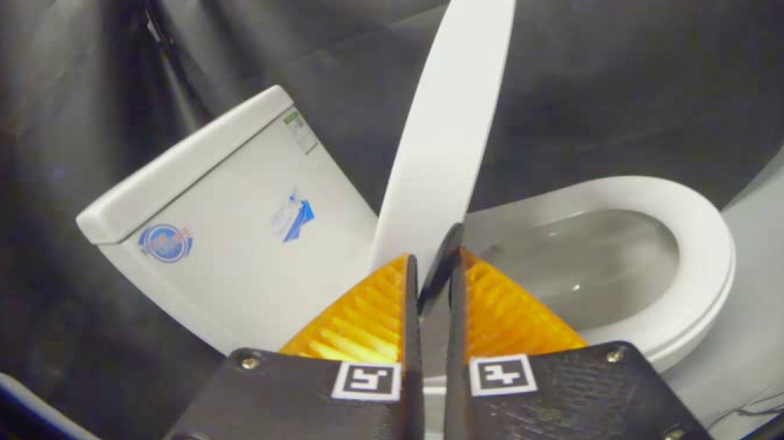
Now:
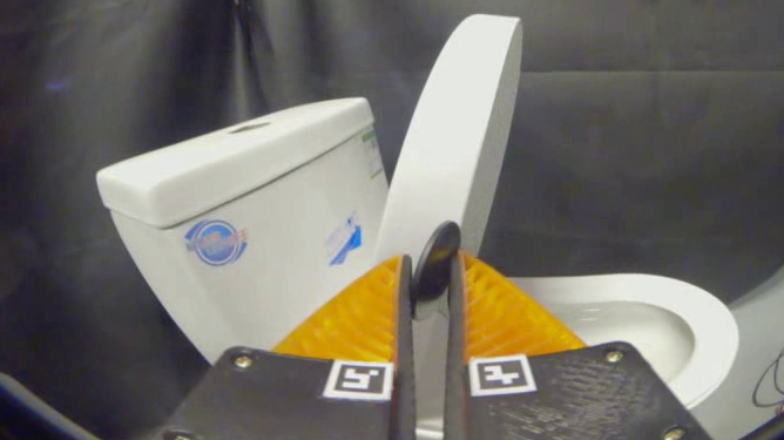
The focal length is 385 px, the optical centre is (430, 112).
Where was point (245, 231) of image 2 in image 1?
[188, 228]
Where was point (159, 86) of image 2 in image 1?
[118, 135]
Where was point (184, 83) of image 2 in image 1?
[140, 125]
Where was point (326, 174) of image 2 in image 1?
[252, 161]
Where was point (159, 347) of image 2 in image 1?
[210, 366]
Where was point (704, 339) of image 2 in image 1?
[690, 235]
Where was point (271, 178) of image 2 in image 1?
[197, 178]
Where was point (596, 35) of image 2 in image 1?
out of view
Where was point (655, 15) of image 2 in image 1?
out of view
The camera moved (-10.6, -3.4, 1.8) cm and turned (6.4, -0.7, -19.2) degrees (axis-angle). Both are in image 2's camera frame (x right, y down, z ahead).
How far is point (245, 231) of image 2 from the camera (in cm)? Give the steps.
Match in image 1: (188, 228)
Lens distortion: too large to triangulate
Depth by eye ≈ 26.3 cm
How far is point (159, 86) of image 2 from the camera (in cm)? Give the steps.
Match in image 1: (118, 135)
Lens distortion: too large to triangulate
Depth by eye ≈ 51.7 cm
